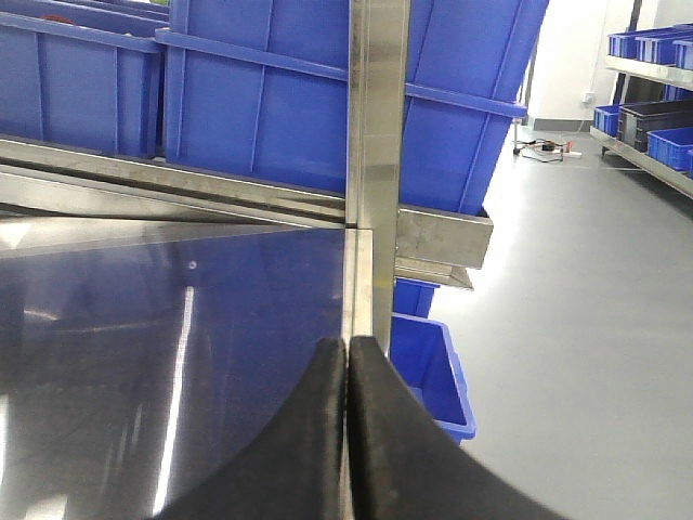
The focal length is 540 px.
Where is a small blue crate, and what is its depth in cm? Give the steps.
Pixel: (82, 86)
Opposite edges: (12, 72), (159, 83)
Size in pixels = √((159 − 12)² + (83 − 72)²) = 147 px
Real size ≈ 18.3 cm
Distance = focal length × real size / size in pixels = 540 × 18.3 / 147 = 67.2 cm
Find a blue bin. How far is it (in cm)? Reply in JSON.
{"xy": [425, 358], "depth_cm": 127.5}
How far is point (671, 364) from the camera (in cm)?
175.7
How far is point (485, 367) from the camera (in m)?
1.72
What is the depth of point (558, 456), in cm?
136.9
